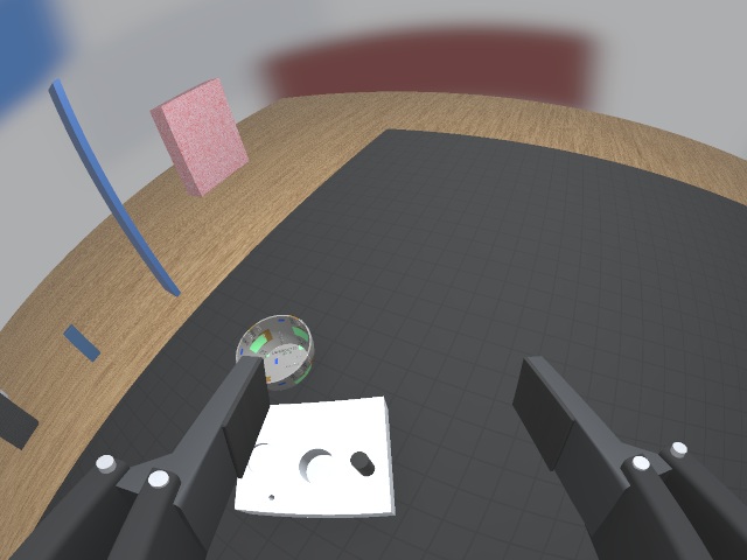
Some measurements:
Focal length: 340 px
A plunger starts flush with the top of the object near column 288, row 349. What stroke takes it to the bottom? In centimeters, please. around 4.4 cm
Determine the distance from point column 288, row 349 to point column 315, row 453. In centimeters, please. around 16.1 cm
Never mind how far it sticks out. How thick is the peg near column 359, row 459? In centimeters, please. around 1.6 cm
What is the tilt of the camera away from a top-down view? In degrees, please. around 45 degrees
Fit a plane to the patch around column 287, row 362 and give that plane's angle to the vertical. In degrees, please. around 90 degrees
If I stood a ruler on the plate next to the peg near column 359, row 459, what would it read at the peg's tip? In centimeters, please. around 3.7 cm
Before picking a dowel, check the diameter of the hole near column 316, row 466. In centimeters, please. around 3.9 cm
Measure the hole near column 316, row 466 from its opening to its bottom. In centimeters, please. around 2.4 cm
